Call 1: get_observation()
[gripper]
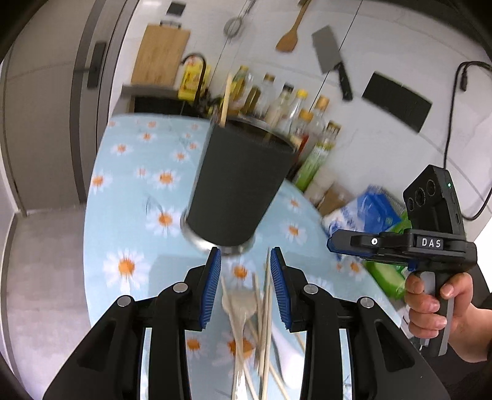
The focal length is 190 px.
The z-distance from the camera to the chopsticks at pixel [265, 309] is 20.5 centimetres.
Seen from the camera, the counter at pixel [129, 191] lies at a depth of 27.8 centimetres.
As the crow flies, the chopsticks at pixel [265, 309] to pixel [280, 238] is 14.7 centimetres.
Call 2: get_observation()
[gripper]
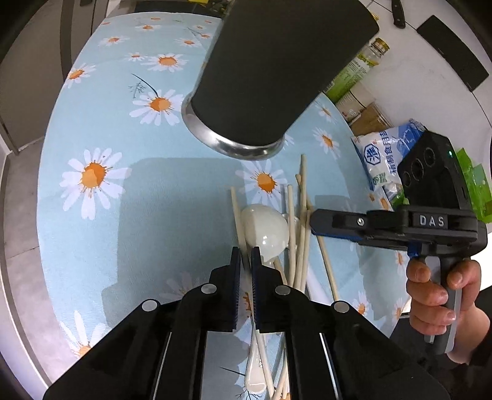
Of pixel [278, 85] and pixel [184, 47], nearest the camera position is pixel [278, 85].
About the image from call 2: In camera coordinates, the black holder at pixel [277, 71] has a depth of 10.1 centimetres.
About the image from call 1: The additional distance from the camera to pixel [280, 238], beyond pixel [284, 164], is 13.9 centimetres.
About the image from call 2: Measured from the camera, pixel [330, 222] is 13.7 centimetres away.
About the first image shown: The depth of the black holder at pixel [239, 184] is 19.5 centimetres.
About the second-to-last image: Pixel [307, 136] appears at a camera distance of 45.7 centimetres.
